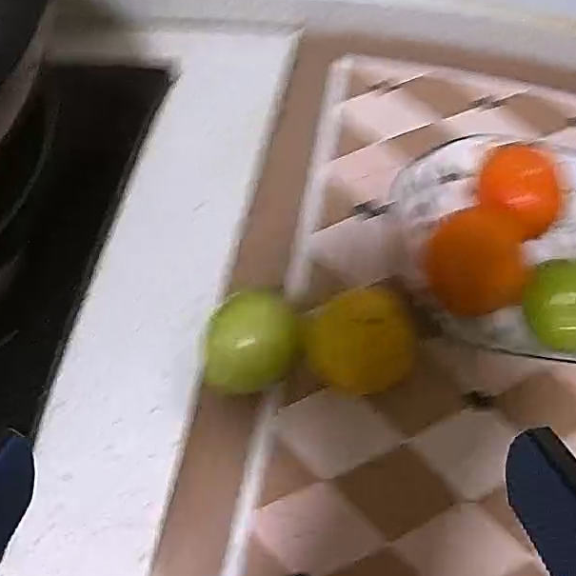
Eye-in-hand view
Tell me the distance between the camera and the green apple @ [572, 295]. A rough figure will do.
272 mm
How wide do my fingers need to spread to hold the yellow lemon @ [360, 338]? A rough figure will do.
57 mm
